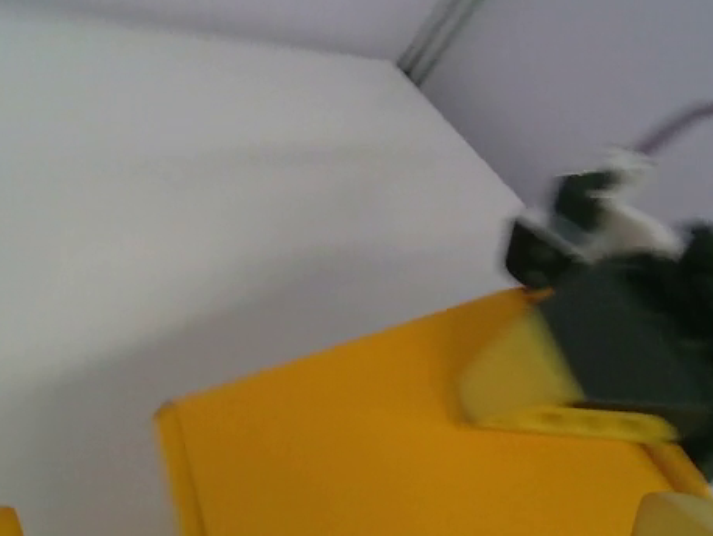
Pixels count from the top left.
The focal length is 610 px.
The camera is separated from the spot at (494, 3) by 30.3 inches.
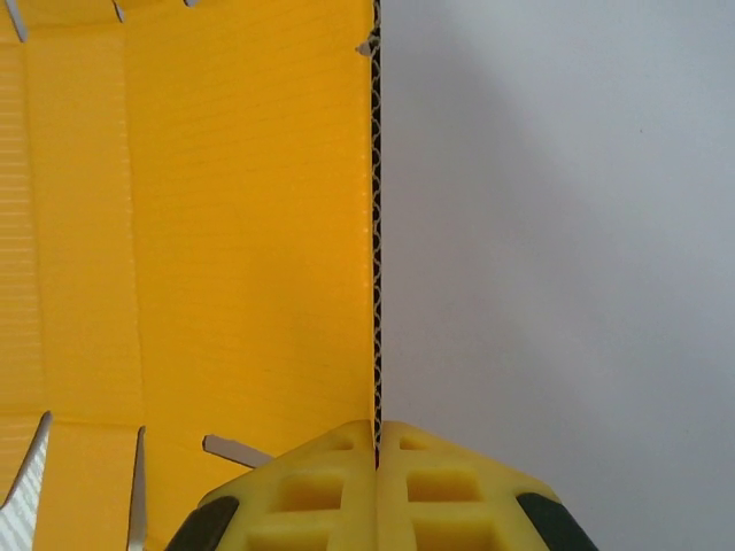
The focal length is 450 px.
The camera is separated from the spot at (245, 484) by 2.6 inches.
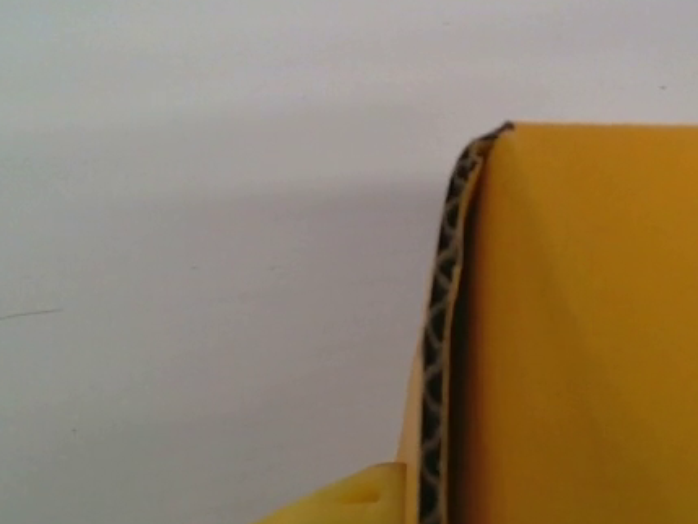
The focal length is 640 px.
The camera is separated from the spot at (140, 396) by 5.8 inches.
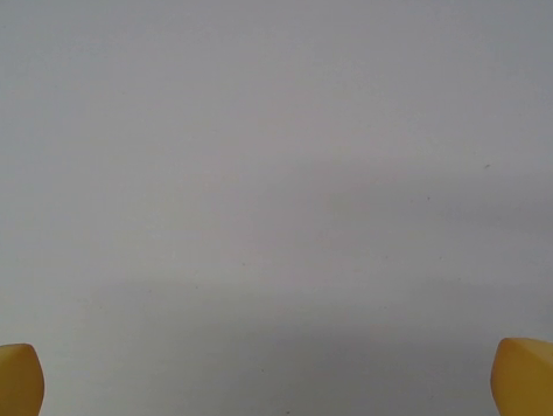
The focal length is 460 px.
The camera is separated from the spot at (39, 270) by 8.1 inches.
